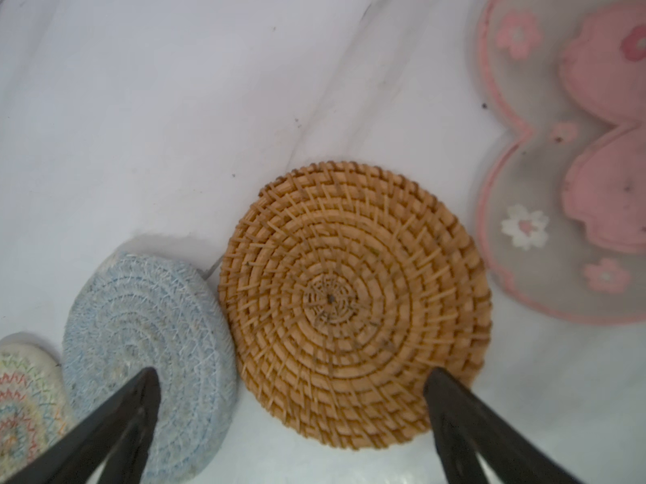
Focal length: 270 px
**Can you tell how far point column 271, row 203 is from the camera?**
Relative to the camera, point column 271, row 203 sits at a depth of 11.8 cm.

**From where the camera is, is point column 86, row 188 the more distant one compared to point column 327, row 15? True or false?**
True

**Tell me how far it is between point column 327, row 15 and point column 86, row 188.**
The real-world distance between point column 327, row 15 and point column 86, row 188 is approximately 15.3 cm.

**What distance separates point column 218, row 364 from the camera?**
The camera is separated from point column 218, row 364 by 11.6 cm.

